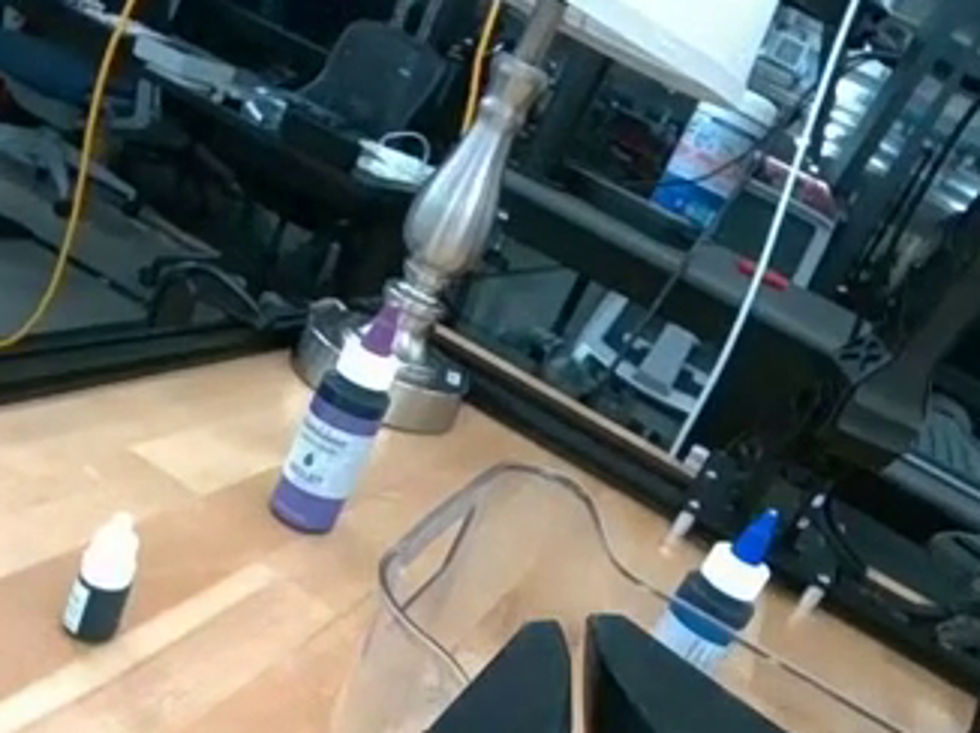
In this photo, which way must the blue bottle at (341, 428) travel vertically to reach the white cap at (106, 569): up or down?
down
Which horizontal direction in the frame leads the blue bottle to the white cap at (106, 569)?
left
